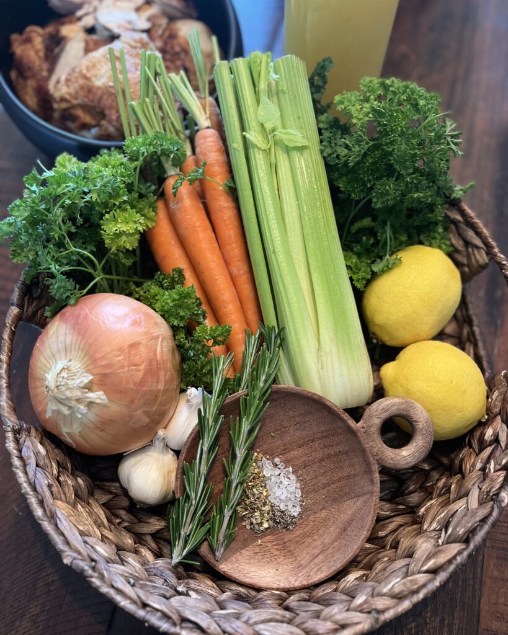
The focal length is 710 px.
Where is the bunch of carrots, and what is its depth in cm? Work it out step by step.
Pixel: (197, 201)
Opposite edges: (154, 54), (238, 369)
Apparent size = √((238 - 154)² + (369 - 54)²) = 326 px
Physical size ≈ 23.1 cm
Distance = focal length · physical size / apparent size = 710 · 23.1 / 326 = 50.3 cm
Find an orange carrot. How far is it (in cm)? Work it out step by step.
Pixel: (228, 223)
Opposite edges: (203, 130), (255, 332)
Apparent size = √((255 - 203)² + (332 - 130)²) = 209 px
Physical size ≈ 14.9 cm
Distance = focal length · physical size / apparent size = 710 · 14.9 / 209 = 50.6 cm
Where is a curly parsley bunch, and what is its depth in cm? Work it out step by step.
Pixel: (387, 168)
Opposite edges: (378, 79), (395, 263)
Apparent size = √((395 - 378)² + (263 - 79)²) = 185 px
Physical size ≈ 12.5 cm
Distance = focal length · physical size / apparent size = 710 · 12.5 / 185 = 48.0 cm
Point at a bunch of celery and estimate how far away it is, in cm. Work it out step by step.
Pixel: (293, 226)
Opposite edges: (252, 56), (341, 406)
Apparent size = √((341 - 252)² + (406 - 56)²) = 361 px
Physical size ≈ 24.7 cm
Distance = focal length · physical size / apparent size = 710 · 24.7 / 361 = 48.6 cm
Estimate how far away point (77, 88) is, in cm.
55.9
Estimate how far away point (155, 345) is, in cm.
44.3
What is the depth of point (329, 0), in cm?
50.4
